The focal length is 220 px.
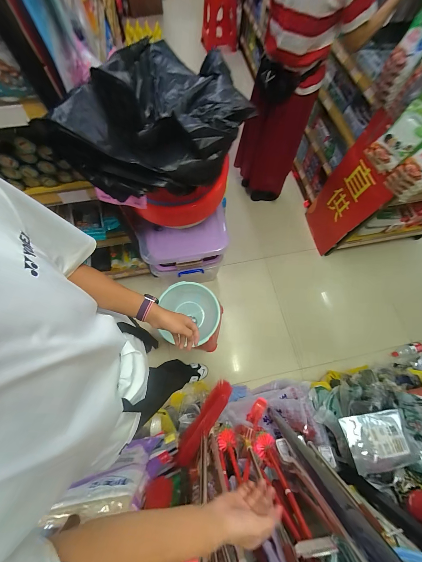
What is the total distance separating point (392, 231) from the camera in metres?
1.485

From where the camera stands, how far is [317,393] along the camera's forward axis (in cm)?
110.5

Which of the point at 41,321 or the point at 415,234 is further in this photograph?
the point at 415,234

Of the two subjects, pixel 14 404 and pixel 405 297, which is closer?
pixel 14 404

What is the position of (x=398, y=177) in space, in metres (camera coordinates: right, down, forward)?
(0.814, -0.452, 0.920)

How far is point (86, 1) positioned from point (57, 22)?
982mm

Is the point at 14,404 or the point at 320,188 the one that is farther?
the point at 320,188

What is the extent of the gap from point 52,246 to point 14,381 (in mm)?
242

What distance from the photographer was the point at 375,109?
44.05 inches

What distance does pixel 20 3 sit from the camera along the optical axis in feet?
1.197

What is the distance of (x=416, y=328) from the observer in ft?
6.349

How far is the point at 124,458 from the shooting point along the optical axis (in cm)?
78.8

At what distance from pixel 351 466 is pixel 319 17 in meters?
1.827

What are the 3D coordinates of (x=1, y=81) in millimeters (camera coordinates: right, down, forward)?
(-437, -417, 446)

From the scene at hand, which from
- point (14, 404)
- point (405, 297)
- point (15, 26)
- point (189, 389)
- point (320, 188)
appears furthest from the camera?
point (405, 297)

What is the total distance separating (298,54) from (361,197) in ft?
2.448

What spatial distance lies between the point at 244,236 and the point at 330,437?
1343mm

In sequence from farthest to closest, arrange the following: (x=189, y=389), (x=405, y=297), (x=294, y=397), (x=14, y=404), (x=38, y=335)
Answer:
(x=405, y=297) > (x=189, y=389) > (x=294, y=397) > (x=38, y=335) > (x=14, y=404)

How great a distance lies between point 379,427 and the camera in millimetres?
855

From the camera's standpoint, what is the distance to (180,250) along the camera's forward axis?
3.576ft

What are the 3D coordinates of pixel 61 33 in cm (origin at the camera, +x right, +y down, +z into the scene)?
(-33.1, -55.0, 47.1)

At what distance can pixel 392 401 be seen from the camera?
3.002 ft

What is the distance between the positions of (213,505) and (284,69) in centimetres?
150.7
